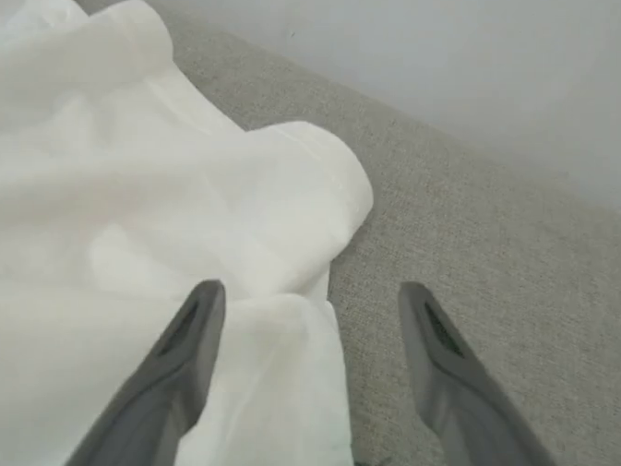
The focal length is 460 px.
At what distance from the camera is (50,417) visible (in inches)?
4.78

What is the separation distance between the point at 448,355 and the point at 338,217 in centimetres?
11.6

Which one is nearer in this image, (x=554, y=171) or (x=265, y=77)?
(x=265, y=77)

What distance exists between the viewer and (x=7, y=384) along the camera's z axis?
0.392ft

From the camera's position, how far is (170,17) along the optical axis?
0.281 meters

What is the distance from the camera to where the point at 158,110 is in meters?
0.209

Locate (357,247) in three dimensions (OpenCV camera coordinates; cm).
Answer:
(2.1, 0.7, 20.1)

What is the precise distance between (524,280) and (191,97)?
7.25 inches

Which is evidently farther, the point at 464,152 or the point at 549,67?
the point at 549,67

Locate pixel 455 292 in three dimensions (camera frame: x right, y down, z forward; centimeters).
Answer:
(6.4, 2.7, 20.3)

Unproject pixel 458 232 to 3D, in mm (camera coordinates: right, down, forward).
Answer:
(74, 0, 228)

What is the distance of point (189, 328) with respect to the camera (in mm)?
91

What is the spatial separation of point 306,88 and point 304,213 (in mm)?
109

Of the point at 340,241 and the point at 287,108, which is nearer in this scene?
the point at 340,241

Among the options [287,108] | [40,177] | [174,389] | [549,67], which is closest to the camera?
[174,389]

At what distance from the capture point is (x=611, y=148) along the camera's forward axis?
1.231 ft

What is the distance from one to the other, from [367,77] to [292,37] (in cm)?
7.5

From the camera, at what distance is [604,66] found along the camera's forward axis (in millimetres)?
329

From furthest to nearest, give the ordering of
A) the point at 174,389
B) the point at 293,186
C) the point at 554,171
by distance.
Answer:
the point at 554,171 → the point at 293,186 → the point at 174,389

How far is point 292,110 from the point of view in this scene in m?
0.251

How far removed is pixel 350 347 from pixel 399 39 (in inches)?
11.21

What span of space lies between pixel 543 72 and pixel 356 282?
0.267m

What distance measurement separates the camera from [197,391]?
8.4 cm
